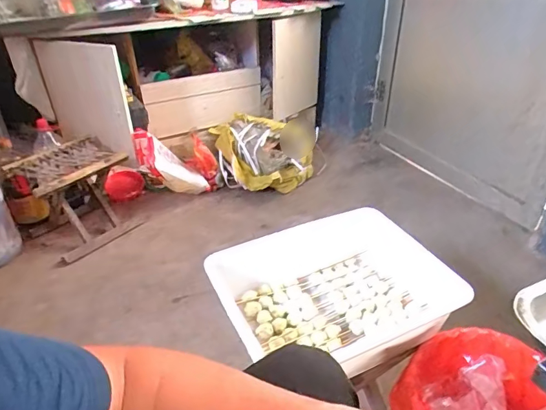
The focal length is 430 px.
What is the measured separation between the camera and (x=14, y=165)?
1.16m

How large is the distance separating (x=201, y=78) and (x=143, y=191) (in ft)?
1.42

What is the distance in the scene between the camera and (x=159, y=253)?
1.28 metres

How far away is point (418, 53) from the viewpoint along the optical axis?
1638 mm

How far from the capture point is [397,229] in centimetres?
78.9

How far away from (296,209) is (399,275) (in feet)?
2.56

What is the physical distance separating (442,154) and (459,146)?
6.4cm

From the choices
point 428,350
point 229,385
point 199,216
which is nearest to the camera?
point 229,385

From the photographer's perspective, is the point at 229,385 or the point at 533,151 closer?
the point at 229,385

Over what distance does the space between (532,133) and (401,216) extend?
0.48 m

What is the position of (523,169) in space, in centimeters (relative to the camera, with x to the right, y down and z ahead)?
(76.5, -10.8, 129.3)

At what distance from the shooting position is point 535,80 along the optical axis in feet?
3.96

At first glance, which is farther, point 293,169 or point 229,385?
point 293,169

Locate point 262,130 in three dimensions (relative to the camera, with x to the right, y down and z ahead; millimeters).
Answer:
(-36, -257, 1481)

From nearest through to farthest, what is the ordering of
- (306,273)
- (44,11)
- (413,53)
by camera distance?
(306,273) → (44,11) → (413,53)

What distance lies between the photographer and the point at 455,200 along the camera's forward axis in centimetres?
144.3

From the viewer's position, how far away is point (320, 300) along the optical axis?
76.3cm

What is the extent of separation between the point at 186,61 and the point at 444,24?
0.95 metres

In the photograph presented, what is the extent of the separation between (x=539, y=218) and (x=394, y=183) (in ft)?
1.54

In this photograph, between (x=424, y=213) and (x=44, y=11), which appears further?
(x=424, y=213)

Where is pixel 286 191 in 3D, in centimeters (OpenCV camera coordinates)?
(4.8, -4.9, 151.1)

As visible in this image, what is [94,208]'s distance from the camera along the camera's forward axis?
55.04 inches

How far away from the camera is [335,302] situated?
74.2 cm
